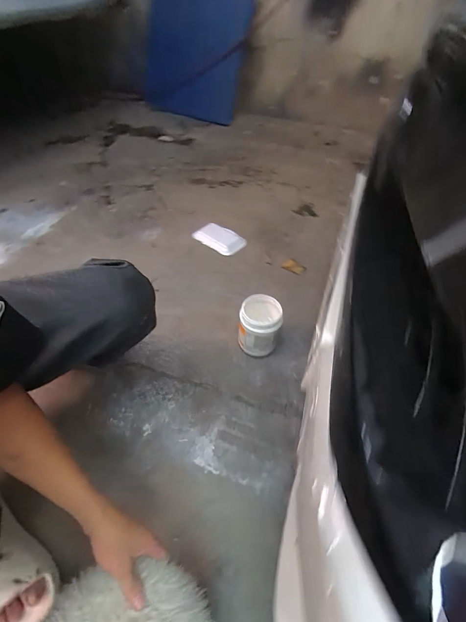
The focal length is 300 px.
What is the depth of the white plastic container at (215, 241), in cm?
105.5
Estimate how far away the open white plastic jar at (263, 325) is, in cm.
73.8
